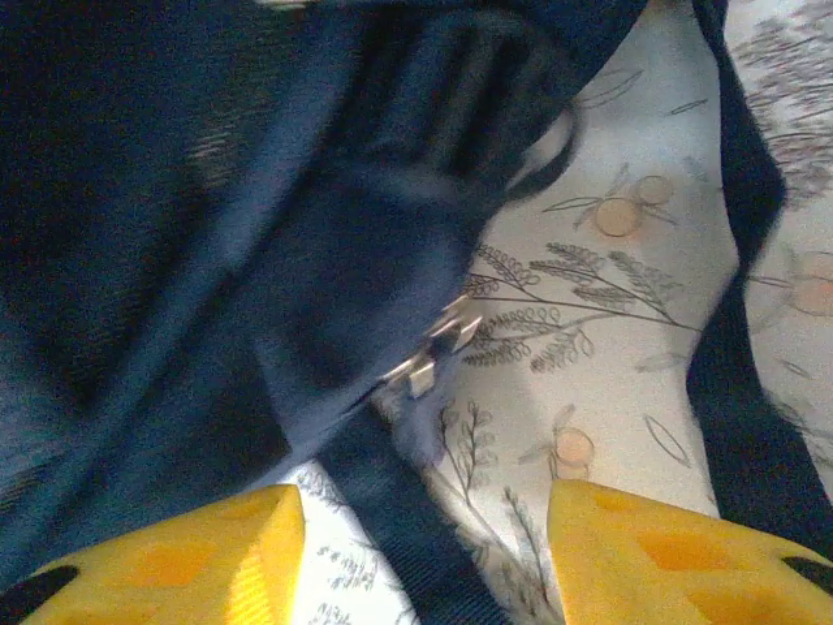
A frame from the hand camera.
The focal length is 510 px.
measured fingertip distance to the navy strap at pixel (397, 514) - 4.9 cm
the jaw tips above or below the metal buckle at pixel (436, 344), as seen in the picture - below
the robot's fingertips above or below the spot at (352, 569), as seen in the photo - above
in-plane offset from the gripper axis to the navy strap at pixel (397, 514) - left 0.7 cm, then down 3.6 cm
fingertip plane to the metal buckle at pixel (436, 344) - 5.2 cm
